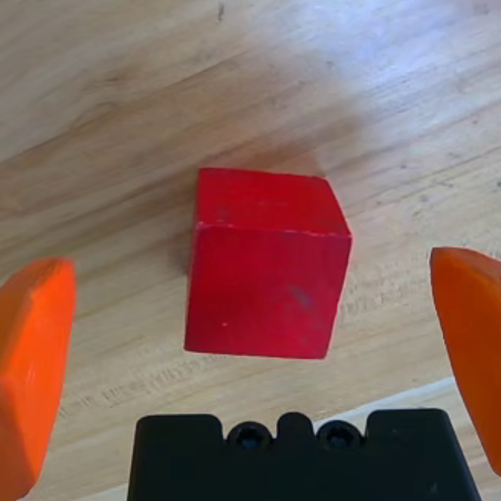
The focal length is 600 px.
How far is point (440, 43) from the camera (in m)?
0.168
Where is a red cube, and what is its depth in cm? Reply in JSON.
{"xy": [271, 251], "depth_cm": 14.8}
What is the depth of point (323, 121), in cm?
17.8
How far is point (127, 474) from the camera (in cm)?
24.5
